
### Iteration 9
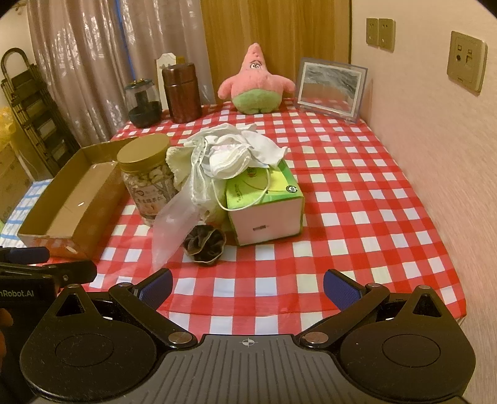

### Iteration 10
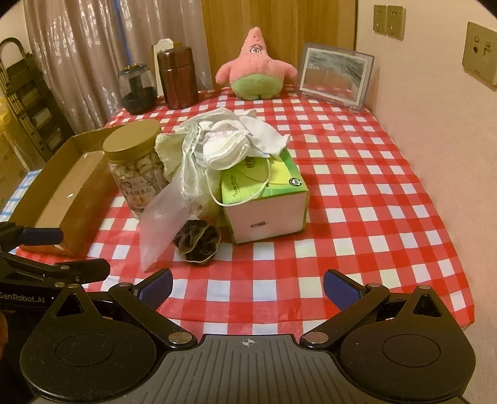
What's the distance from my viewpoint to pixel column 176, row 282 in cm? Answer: 28.2 cm
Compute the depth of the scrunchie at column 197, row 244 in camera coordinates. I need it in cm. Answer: 29.2 cm
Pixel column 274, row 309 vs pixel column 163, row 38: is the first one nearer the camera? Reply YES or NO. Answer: YES
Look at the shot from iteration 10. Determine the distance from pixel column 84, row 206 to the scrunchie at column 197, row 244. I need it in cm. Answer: 23.8 cm
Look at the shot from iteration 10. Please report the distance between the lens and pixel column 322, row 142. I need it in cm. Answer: 47.1 cm
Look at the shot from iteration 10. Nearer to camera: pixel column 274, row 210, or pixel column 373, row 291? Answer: pixel column 373, row 291
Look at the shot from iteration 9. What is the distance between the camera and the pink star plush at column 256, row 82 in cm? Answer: 61.9 cm
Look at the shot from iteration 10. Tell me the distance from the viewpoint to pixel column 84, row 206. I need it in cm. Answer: 34.1 cm
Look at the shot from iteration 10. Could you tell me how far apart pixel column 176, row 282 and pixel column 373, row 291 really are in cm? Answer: 24.9 cm
